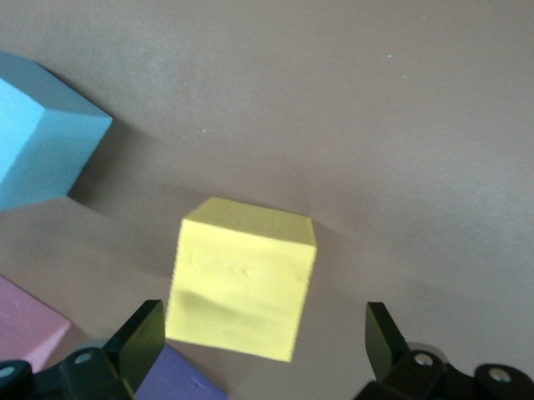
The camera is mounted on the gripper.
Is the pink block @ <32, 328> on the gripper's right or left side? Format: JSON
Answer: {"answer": "left"}
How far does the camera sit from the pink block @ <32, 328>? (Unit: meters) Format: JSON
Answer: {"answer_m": 0.207}
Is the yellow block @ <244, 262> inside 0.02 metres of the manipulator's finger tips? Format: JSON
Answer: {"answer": false}
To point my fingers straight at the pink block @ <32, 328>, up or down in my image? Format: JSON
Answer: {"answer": "down"}
